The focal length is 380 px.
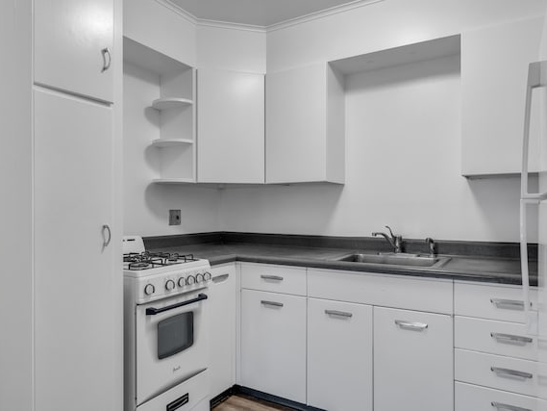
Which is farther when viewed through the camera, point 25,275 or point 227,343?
point 227,343

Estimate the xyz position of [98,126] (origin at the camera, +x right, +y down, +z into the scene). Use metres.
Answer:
(-0.76, -0.34, 1.67)

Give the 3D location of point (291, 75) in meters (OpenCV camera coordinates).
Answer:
(0.13, -0.91, 2.70)

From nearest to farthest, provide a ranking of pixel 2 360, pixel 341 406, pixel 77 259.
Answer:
pixel 2 360
pixel 77 259
pixel 341 406

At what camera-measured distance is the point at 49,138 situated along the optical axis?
4.84 ft

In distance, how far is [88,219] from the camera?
1.63 metres

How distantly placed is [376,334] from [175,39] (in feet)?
7.42

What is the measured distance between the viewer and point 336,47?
2585 millimetres

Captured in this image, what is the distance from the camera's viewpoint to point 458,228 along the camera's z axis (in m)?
2.41

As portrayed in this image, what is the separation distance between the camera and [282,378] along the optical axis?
7.64ft

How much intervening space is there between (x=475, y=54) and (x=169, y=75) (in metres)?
2.03

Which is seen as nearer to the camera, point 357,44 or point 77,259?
point 77,259

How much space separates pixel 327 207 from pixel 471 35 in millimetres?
1421

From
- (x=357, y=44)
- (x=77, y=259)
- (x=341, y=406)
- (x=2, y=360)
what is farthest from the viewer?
(x=357, y=44)

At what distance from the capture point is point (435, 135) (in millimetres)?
2487

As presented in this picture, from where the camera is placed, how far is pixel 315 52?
268cm

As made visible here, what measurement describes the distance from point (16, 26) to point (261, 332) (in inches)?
76.4

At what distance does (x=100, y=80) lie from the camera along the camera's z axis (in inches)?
66.0

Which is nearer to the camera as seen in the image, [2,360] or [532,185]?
[2,360]

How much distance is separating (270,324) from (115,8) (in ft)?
6.15

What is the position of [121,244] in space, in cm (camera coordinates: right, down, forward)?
(-70, 18, 180)

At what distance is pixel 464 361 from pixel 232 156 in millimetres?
1903

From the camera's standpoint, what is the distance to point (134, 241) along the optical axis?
2457 millimetres
